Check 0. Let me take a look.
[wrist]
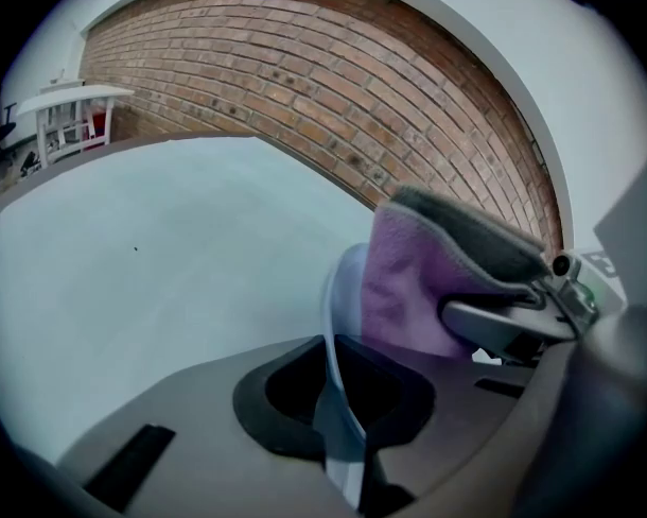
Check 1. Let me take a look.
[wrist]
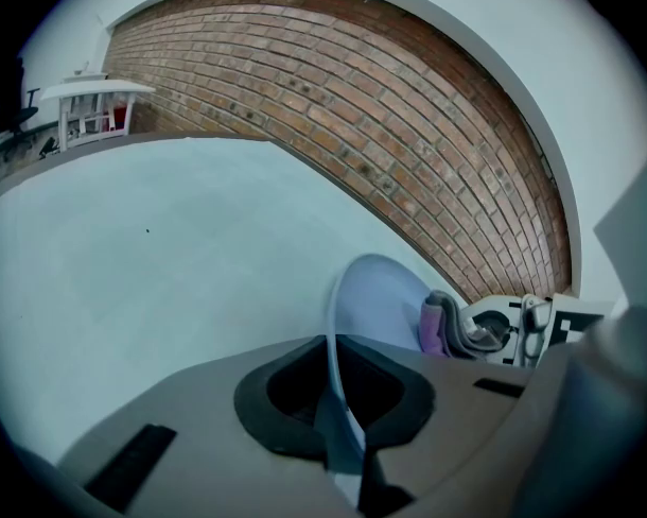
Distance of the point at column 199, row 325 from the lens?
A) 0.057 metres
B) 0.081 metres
B
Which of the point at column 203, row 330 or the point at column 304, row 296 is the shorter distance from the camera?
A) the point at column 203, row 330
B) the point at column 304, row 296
A
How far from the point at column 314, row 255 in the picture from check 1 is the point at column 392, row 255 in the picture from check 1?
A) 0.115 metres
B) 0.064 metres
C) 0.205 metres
C
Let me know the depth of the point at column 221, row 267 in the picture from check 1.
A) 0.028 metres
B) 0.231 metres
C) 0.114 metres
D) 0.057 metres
C
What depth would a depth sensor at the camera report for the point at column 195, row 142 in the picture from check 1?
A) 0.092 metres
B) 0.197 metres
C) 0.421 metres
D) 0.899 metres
B
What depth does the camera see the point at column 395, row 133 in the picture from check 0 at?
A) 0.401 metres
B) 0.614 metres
A
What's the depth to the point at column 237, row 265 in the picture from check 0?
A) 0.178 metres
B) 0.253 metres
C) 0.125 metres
C
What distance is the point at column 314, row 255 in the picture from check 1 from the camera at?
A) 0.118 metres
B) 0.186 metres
B
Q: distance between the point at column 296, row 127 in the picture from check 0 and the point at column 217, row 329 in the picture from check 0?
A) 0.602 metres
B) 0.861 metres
A
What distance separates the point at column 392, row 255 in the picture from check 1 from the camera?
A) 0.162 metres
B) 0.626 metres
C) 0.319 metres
C
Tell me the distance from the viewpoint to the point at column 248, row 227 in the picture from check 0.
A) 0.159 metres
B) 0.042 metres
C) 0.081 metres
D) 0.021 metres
A
